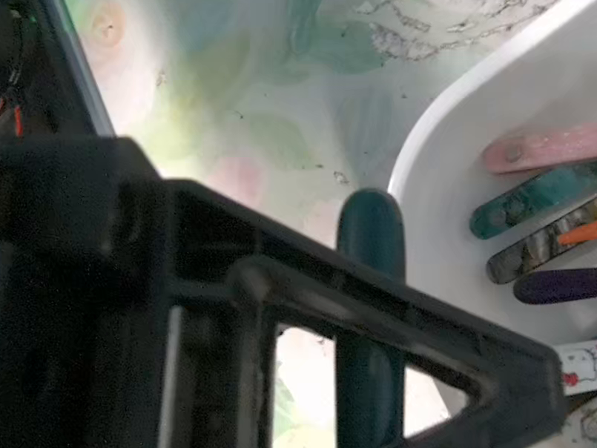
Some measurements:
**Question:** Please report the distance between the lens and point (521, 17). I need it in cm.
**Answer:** about 19.8 cm

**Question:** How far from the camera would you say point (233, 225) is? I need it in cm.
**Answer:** about 7.5 cm

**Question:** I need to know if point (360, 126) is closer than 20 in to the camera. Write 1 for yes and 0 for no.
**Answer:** 1

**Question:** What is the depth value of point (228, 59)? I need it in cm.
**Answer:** about 26.9 cm

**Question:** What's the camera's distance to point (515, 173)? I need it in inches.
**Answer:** about 7.5 in

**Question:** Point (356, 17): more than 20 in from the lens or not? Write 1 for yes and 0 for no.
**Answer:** 0

